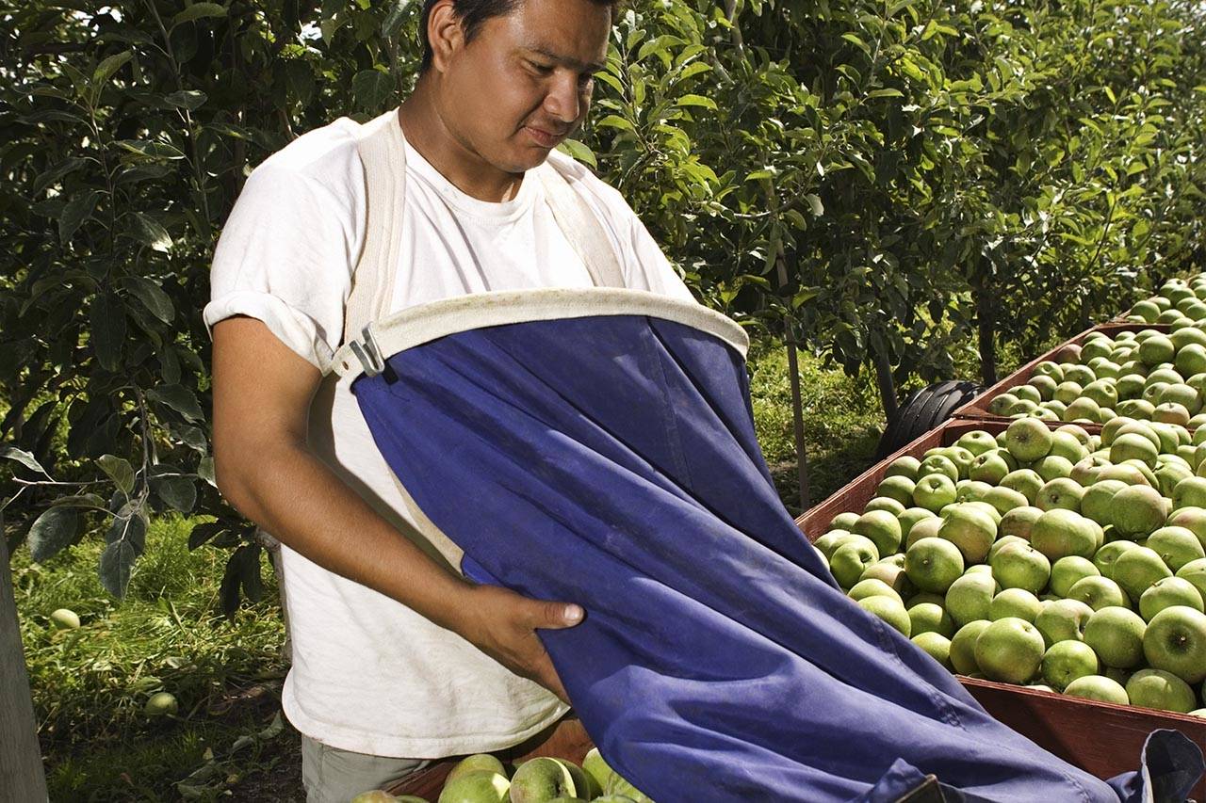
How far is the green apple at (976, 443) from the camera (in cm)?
310.7
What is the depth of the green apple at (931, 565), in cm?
233.0
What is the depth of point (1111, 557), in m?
2.312
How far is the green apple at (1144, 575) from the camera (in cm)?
221.7
